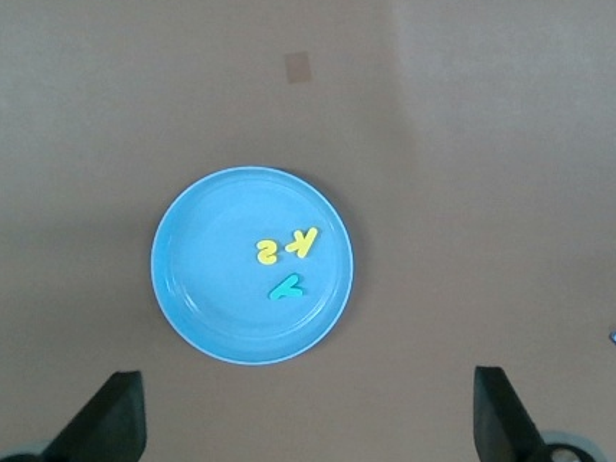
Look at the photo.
How far left or right should I steer the arm to line up with the blue plate near (213,278)? (Unit: inches) No need to be exact. Positive means left.
=> +5
How much does the wrist need to advance for the fingertips to be even with the blue plate near (213,278)? (Unit: inches) No need to be exact.
=> 16
